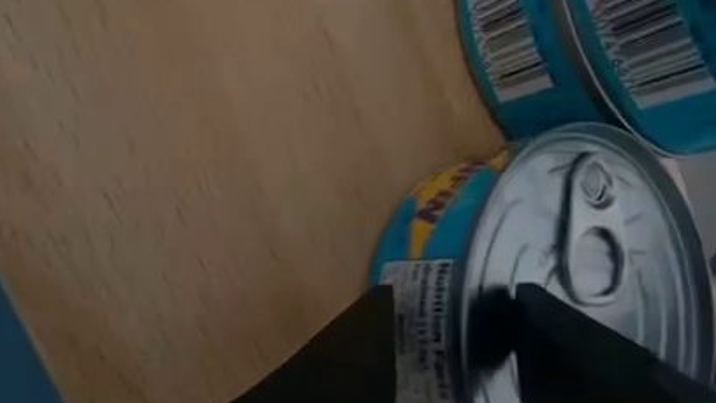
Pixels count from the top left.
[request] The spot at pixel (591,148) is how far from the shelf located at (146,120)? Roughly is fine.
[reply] approx 9 cm
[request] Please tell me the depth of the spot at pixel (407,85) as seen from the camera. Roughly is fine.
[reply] About 14 cm.
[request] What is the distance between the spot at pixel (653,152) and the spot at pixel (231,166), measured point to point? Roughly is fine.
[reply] It comes to 9 cm.
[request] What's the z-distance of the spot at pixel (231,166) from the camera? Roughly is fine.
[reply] Somewhere near 11 cm.
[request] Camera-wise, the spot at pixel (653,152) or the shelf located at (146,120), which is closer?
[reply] Looks like the shelf located at (146,120).
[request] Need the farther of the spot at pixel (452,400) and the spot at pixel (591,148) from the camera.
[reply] The spot at pixel (591,148) is deeper.
